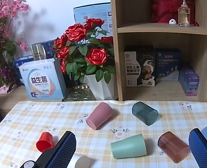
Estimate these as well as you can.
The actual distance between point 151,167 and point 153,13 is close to 72.3 cm.
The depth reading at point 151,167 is 40.6 cm.
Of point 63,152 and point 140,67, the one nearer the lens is point 63,152.
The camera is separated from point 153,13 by 72.6 cm.
